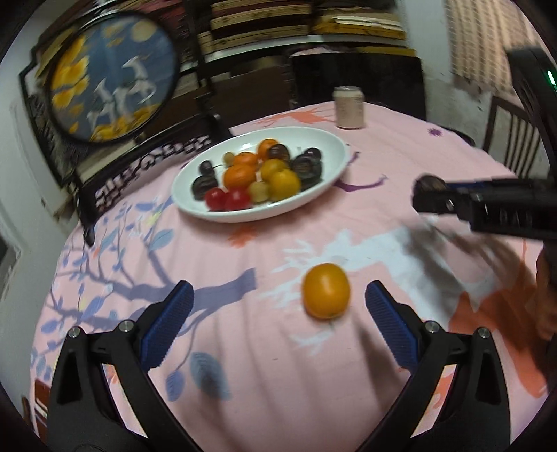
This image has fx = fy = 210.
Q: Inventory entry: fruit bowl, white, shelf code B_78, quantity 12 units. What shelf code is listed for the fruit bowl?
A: B_78
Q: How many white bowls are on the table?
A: There is one white bowl on the table.
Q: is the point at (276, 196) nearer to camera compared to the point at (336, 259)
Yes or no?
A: No.
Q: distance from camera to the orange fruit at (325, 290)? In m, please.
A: 0.133
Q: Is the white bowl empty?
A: No, it has fruit in it.
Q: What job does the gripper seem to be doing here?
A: Picking up or sorting fruit
